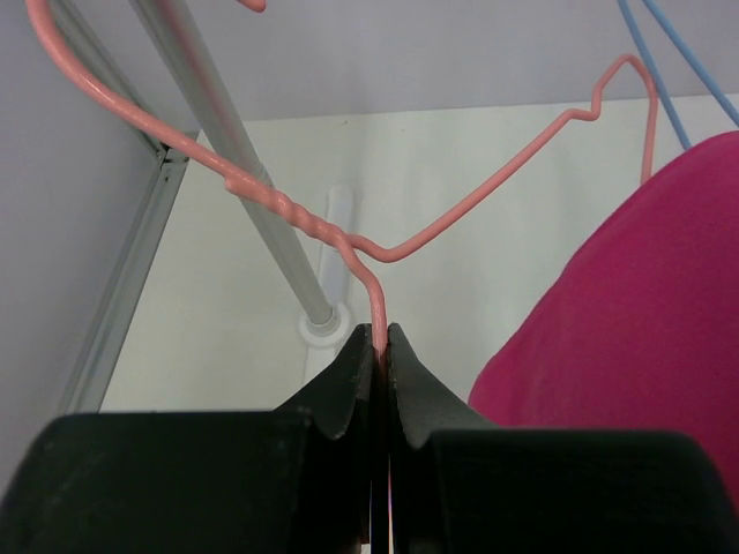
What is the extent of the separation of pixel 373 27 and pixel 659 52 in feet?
1.11

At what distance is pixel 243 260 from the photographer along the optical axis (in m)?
0.56

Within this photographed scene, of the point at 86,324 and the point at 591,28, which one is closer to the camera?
the point at 591,28

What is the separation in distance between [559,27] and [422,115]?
0.648 feet

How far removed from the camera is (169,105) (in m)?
0.67

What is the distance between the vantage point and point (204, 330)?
52.2cm

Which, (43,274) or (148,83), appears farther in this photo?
(148,83)

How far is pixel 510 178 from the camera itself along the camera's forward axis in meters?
0.56

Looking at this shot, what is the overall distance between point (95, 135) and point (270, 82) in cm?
24.5

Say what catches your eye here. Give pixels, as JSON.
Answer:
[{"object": "pink hanger", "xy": [501, 177]}]

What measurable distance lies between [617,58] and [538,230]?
0.772 feet

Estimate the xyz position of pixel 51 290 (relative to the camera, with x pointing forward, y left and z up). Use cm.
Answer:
(53.7, 39.0, -1.5)

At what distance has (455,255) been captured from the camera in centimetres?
51.7

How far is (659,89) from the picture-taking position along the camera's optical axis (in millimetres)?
561

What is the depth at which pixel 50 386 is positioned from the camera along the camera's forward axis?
533mm

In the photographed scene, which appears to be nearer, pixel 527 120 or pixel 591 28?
pixel 591 28

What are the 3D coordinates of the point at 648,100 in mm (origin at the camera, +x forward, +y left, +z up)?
(579, -354, 229)

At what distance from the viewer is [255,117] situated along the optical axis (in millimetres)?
673
